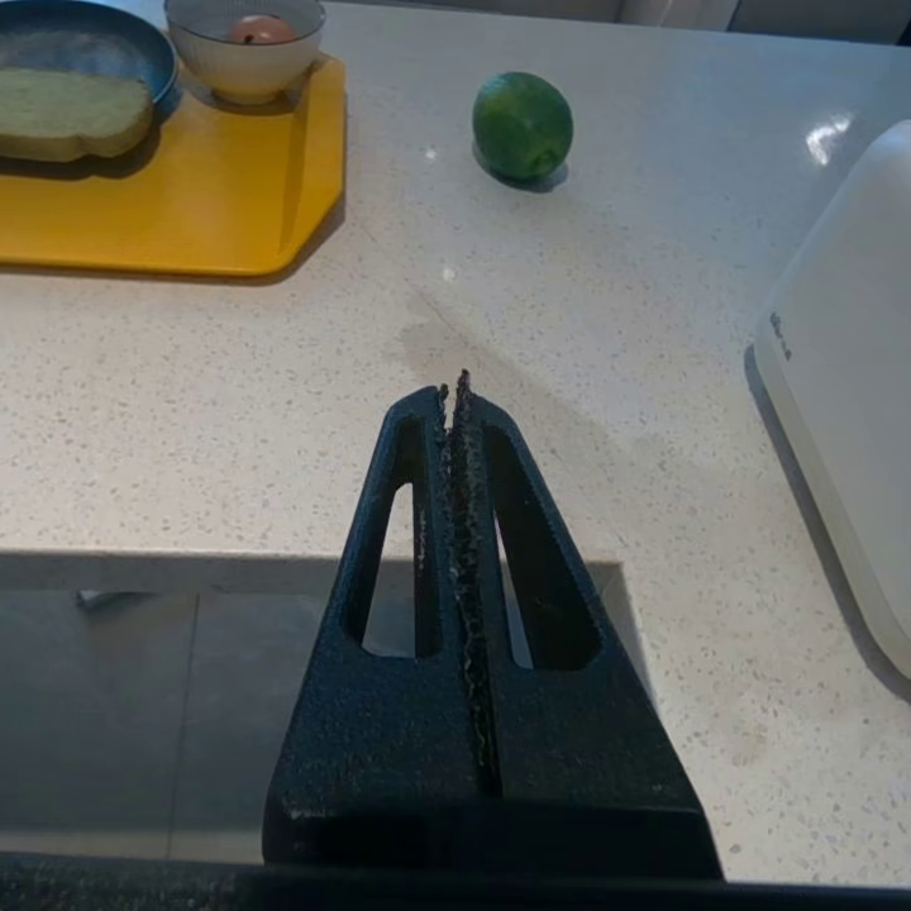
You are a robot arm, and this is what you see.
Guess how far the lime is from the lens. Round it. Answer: Approximately 55 centimetres.
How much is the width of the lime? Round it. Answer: Approximately 7 centimetres.
